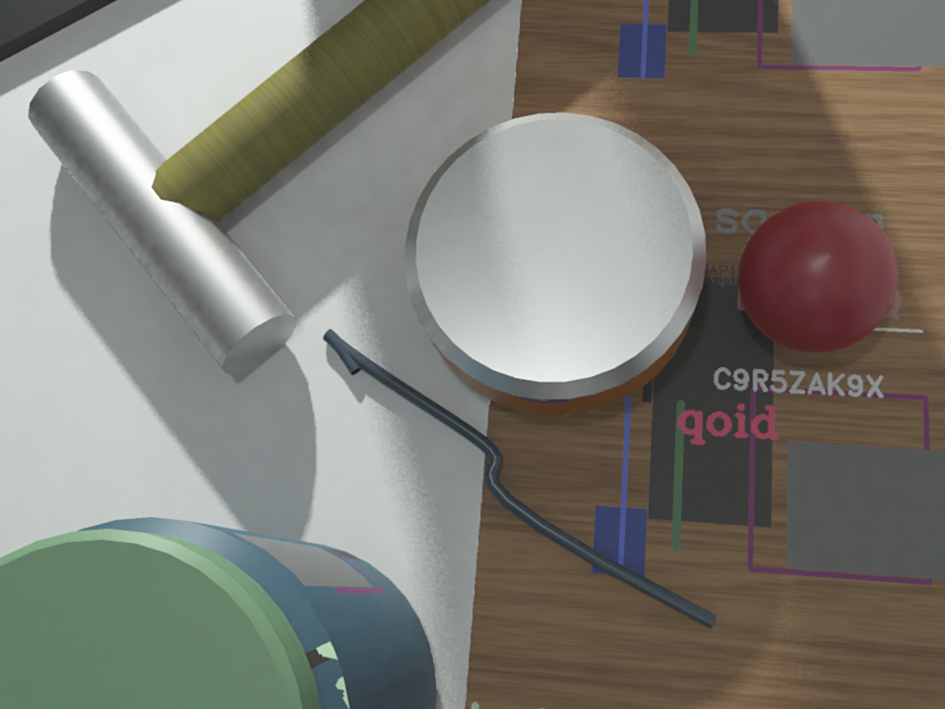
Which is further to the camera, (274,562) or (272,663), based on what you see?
(274,562)

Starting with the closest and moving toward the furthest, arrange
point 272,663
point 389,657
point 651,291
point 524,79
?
point 272,663
point 389,657
point 651,291
point 524,79

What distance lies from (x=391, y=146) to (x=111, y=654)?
20.2cm

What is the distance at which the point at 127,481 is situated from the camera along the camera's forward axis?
0.318m

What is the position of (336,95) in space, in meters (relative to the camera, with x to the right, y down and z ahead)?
(-0.043, -0.081, 0.318)

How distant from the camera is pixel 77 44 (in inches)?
14.04

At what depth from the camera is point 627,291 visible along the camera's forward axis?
0.278m

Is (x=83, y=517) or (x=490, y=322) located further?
(x=83, y=517)

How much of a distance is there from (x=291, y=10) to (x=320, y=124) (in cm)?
5.6

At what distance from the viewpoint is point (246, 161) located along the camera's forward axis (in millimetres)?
314

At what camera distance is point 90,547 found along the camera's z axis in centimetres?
17.9

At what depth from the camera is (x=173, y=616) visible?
0.574 ft

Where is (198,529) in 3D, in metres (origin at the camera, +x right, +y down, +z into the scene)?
(-0.053, 0.034, 0.198)

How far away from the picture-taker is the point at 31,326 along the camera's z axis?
13.15 inches

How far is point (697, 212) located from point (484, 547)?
115mm

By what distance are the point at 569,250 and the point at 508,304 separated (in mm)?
23

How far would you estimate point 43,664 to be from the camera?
0.576 feet
